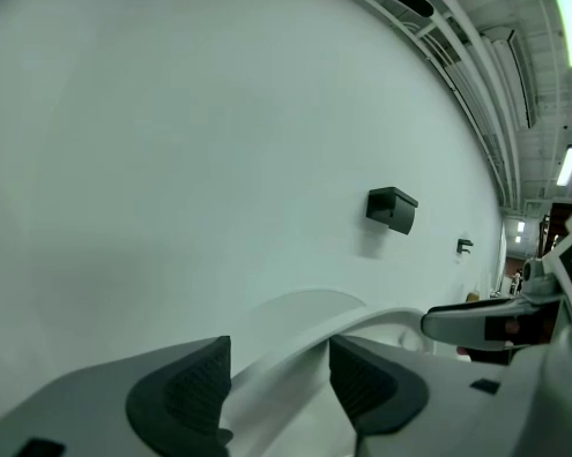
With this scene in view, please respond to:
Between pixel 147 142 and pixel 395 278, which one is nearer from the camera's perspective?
pixel 147 142

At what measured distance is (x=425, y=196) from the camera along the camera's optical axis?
0.782 m

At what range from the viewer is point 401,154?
0.692 meters

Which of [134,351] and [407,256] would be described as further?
[407,256]

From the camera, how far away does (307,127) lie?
1.655 feet

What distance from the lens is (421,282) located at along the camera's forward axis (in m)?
0.794

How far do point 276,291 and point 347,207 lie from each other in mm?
352

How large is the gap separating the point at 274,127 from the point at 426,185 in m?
0.846

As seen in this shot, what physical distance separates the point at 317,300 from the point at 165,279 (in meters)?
0.371

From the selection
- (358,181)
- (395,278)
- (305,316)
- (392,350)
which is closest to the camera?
(392,350)

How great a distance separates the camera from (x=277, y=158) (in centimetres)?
46.9

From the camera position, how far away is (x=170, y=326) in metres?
0.355

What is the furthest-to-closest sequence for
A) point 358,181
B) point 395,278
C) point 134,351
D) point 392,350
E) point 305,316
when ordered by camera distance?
point 395,278
point 358,181
point 134,351
point 305,316
point 392,350

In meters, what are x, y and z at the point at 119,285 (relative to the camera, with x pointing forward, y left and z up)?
(0.310, 0.409, -0.127)

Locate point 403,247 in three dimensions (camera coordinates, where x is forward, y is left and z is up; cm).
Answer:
(70.3, -53.5, -7.4)

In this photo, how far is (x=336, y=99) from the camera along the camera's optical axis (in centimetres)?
54.9

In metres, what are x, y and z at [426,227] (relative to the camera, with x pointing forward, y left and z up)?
(0.793, -0.752, 0.023)

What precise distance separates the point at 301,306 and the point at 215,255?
29.5 cm

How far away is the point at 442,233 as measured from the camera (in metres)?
0.884

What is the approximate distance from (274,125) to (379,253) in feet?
1.902

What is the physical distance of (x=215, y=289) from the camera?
15.94 inches

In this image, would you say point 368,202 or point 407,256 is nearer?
point 368,202

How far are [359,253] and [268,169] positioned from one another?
416mm
